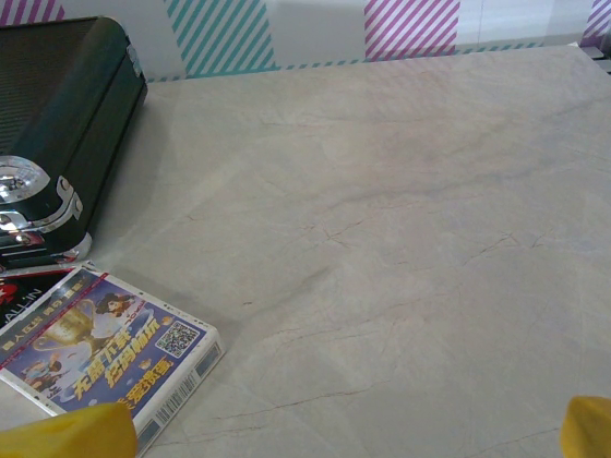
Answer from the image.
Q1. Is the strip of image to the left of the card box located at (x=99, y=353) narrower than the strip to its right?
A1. yes

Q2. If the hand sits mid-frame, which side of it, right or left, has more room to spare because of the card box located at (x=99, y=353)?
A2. right

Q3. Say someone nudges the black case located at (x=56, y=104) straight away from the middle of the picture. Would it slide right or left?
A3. left

